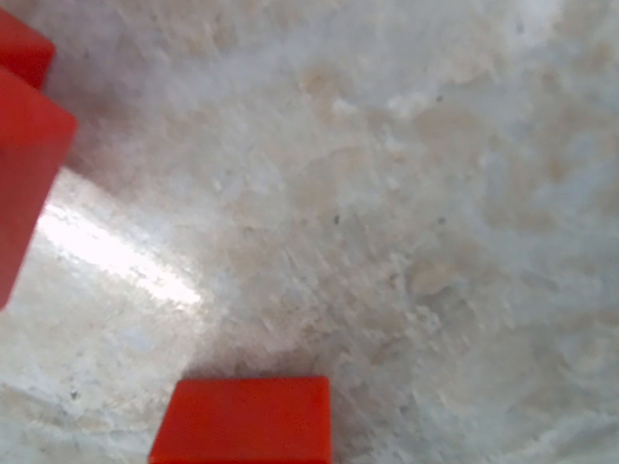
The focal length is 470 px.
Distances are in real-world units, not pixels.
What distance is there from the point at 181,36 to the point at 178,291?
4.4 centimetres

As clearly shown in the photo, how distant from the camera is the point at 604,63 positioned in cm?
7.6

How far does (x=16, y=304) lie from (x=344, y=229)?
0.069m

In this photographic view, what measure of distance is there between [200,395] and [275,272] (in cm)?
2.7

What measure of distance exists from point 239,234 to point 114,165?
0.084ft

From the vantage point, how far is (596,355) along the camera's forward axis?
92 millimetres

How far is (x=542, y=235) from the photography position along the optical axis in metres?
0.085

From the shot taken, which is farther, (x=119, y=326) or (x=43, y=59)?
(x=119, y=326)

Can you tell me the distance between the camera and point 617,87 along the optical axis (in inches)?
3.02

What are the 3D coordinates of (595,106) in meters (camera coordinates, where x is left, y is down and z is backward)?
(-0.044, -0.018, -0.078)

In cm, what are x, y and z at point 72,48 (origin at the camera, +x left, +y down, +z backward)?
(4.1, -2.9, -7.6)

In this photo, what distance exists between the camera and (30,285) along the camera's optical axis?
0.090 metres

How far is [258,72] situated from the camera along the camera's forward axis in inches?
3.01

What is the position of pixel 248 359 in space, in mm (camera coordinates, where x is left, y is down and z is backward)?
(13, 24, -94)

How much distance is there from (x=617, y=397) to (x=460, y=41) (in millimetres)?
70

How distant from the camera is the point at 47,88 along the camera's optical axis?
3.06 inches

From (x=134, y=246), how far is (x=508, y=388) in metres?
0.077

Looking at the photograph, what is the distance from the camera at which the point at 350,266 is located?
88mm

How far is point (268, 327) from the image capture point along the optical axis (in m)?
0.092
